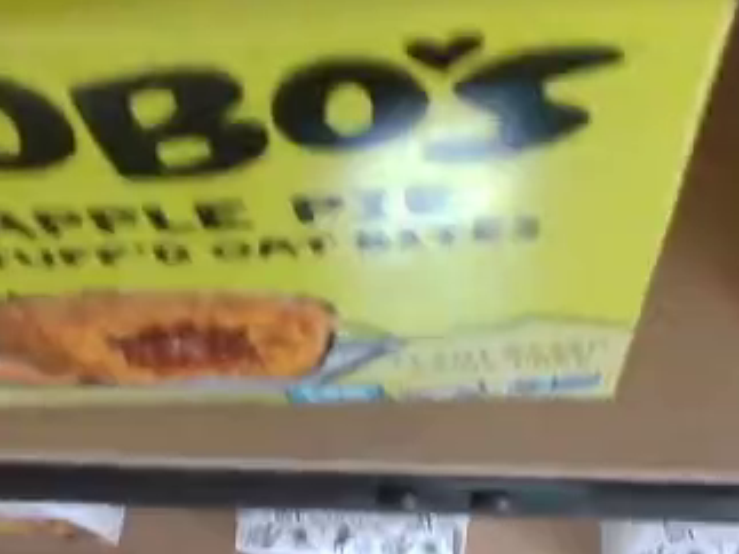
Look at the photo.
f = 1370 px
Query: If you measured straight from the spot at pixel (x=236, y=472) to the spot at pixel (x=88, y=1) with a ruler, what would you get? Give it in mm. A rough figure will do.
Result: roughly 163 mm
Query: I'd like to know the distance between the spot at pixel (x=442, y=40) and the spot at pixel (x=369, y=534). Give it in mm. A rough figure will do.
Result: roughly 608 mm
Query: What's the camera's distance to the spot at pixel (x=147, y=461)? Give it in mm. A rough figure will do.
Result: roughly 287 mm
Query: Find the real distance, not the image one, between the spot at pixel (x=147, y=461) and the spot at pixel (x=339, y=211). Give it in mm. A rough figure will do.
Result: roughly 120 mm
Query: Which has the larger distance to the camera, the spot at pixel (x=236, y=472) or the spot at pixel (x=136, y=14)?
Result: the spot at pixel (x=236, y=472)
